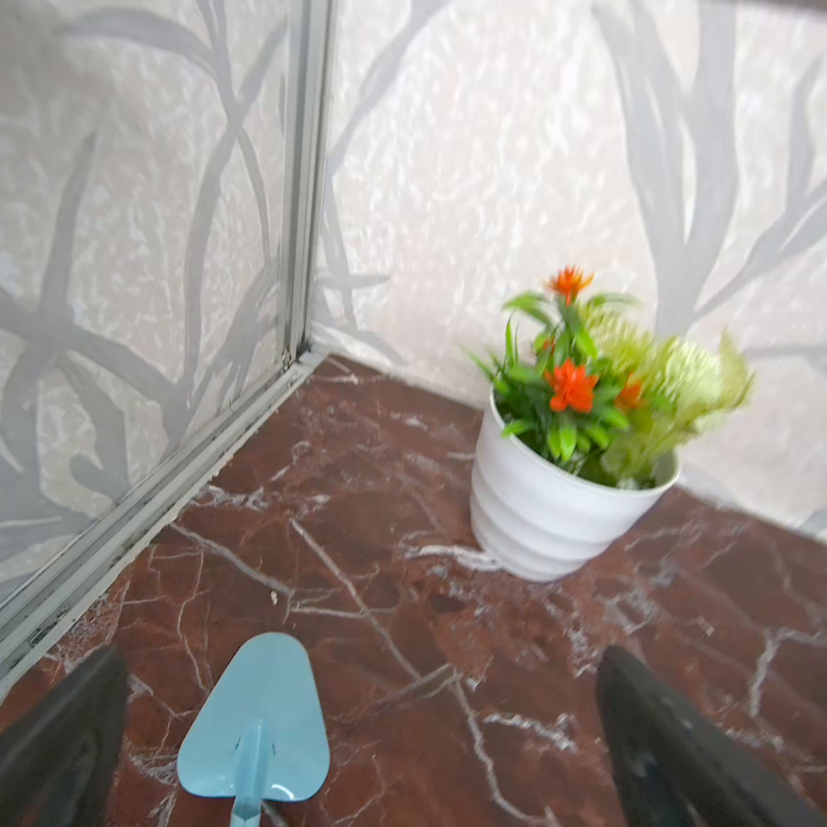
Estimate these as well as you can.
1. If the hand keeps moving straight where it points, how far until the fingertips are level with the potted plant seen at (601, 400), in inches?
7.2
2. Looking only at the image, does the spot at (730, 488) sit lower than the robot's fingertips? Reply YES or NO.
NO
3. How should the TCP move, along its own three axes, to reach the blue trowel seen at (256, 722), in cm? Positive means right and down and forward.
[-5.6, 15.0, 8.1]
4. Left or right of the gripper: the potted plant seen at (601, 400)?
right
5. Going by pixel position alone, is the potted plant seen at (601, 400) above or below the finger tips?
above
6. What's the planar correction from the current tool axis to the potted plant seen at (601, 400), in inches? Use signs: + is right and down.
[5.4, 1.2]
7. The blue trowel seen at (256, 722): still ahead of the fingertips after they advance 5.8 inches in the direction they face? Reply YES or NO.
NO
